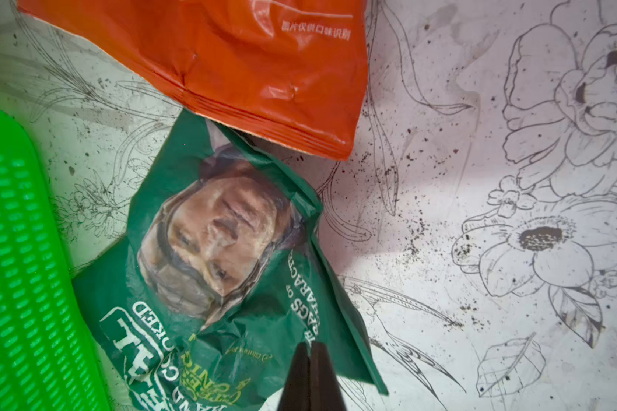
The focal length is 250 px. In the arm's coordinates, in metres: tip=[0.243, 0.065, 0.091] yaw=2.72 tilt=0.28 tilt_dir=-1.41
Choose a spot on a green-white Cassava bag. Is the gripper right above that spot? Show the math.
Green-white Cassava bag: at (214, 287)
Going straight down, the gripper lands at: (333, 263)
Error right in the image ≈ -0.068 m
Error up in the image ≈ -0.002 m
Image right, in the arm's axes = (cos(yaw), sin(yaw)) = (cos(2.72), sin(2.72)) = (-0.912, 0.409)
Image up, in the arm's axes = (-sin(yaw), cos(yaw)) = (-0.409, -0.912)
Move = error right * image right + error up * image up = -0.068 * (-0.912, 0.409) + (-0.002) * (-0.409, -0.912) = (0.063, -0.026) m
Goal = tip + move = (0.243, 0.065) + (0.063, -0.026) = (0.306, 0.039) m
Distance to move = sqrt(0.063^2 + (-0.026)^2) = 0.068 m
Lined up (within 0.02 m)? 0.068 >= 0.02, so no
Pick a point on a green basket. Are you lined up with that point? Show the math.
Green basket: at (35, 390)
Going straight down, the gripper lands at: (333, 263)
Error right in the image ≈ -0.209 m
Error up in the image ≈ -0.085 m
Image right, in the arm's axes = (cos(yaw), sin(yaw)) = (cos(2.72), sin(2.72)) = (-0.912, 0.409)
Image up, in the arm's axes = (-sin(yaw), cos(yaw)) = (-0.409, -0.912)
Move = error right * image right + error up * image up = -0.209 * (-0.912, 0.409) + (-0.085) * (-0.409, -0.912) = (0.225, -0.008) m
Goal = tip + move = (0.243, 0.065) + (0.225, -0.008) = (0.468, 0.057) m
Distance to move = sqrt(0.225^2 + (-0.008)^2) = 0.225 m
Lined up (within 0.02 m)? 0.225 >= 0.02, so no
